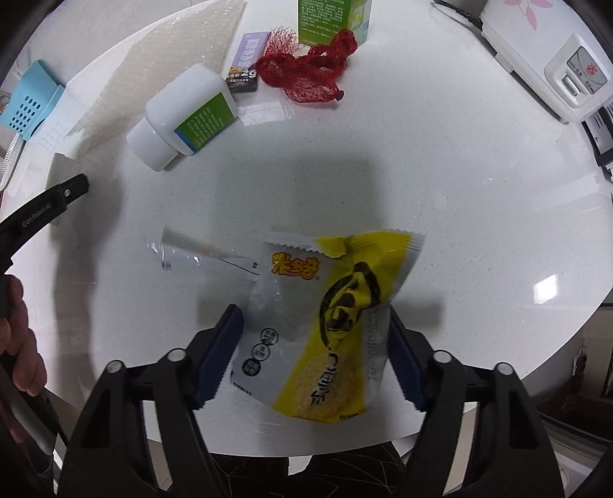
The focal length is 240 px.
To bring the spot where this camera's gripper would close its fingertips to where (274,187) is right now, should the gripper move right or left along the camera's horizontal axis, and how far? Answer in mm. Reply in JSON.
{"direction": "left", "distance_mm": 23}

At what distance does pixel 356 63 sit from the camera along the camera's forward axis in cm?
14.6

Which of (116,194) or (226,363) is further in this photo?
(116,194)

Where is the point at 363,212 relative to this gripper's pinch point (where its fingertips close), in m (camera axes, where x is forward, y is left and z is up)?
(0.000, -0.028, 0.059)

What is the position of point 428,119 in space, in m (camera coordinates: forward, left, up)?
(0.139, -0.086, 0.098)

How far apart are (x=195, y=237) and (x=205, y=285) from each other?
0.095 ft

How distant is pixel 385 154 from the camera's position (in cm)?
13.5

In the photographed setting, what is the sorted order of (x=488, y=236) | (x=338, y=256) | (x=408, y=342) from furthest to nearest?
(x=488, y=236) > (x=338, y=256) > (x=408, y=342)

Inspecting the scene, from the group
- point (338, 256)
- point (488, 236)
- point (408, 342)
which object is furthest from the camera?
point (488, 236)

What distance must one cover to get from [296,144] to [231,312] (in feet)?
0.34

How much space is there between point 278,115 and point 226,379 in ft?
0.56

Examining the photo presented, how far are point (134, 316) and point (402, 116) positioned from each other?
23.2 cm

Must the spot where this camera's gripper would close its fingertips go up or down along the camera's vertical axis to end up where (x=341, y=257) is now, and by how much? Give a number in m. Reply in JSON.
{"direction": "up", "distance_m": 0.034}

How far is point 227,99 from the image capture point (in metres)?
0.11

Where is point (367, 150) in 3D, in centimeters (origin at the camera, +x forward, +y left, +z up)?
(13.5, -3.5, 6.3)

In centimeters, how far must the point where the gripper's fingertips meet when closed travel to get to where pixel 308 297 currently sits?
2.7

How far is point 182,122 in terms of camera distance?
0.337ft

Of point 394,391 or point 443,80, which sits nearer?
point 394,391

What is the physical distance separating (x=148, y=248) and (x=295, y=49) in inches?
7.18

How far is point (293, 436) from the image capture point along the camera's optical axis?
0.370ft

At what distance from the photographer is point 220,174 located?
0.13 metres

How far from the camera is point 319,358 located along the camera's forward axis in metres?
0.10

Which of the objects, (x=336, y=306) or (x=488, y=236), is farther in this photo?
(x=488, y=236)

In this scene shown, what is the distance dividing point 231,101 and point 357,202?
10.0 cm

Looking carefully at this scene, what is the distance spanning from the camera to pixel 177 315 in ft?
0.40

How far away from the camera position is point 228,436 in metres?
0.11

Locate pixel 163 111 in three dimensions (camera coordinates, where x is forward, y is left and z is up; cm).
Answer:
(9.7, 8.4, 8.0)
